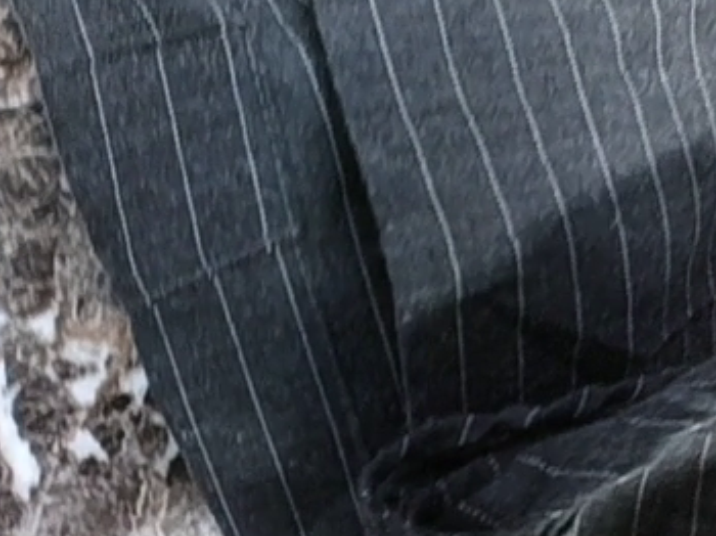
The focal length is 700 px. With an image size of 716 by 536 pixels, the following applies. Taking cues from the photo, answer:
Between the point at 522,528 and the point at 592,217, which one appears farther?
the point at 592,217

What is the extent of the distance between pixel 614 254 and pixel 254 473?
0.257 feet

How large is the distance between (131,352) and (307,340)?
0.109ft

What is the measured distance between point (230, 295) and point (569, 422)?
6.5cm

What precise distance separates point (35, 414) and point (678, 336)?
5.13 inches

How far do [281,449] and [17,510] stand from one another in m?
0.054

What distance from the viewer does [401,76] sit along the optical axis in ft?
0.388

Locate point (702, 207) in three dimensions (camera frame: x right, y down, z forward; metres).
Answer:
(0.074, -0.013, 0.139)

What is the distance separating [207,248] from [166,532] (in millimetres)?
57

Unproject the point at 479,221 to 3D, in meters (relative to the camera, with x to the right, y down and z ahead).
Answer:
(0.021, -0.008, 0.120)

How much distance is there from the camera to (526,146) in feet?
0.401

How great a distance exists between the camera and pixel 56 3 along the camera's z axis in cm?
10.7

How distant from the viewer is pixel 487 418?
0.123 meters

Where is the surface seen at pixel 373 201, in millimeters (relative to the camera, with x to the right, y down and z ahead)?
(3, -11, 118)

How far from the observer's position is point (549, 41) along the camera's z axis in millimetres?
124

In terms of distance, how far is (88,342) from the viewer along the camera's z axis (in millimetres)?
121

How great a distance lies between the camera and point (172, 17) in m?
0.109

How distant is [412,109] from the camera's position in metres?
0.118

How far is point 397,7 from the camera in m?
0.119
